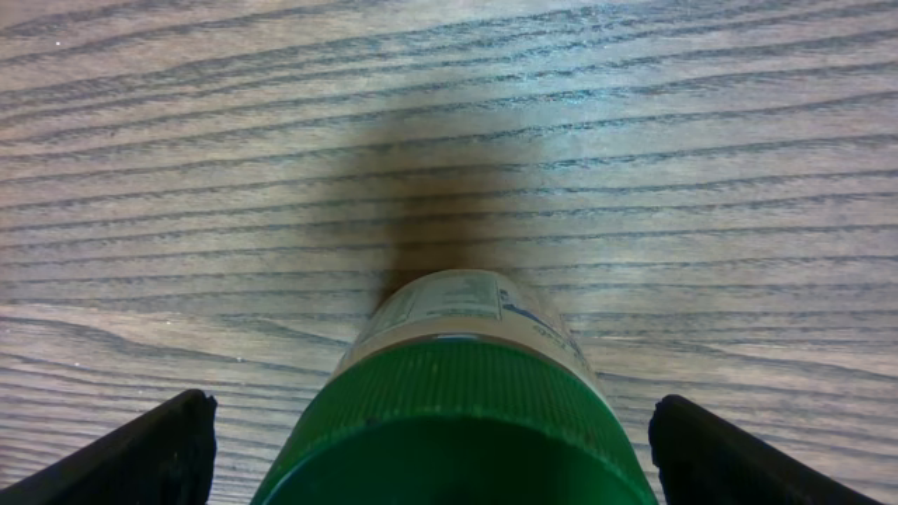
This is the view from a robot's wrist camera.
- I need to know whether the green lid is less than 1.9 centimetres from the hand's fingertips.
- No.
